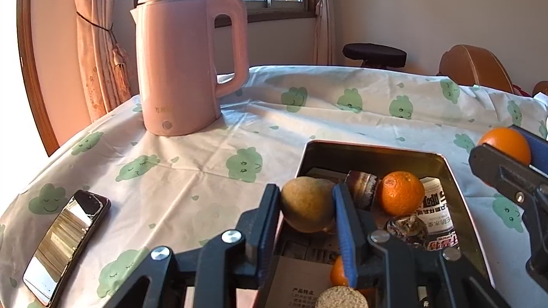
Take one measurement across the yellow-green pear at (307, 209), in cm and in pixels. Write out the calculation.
Real size ≈ 2.8 cm
Endpoints: (307, 233), (308, 176)
Apparent size = √((308 − 307)² + (233 − 176)²) = 57 px
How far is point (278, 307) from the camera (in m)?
0.132
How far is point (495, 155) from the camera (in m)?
0.088
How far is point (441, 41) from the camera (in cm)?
205.2
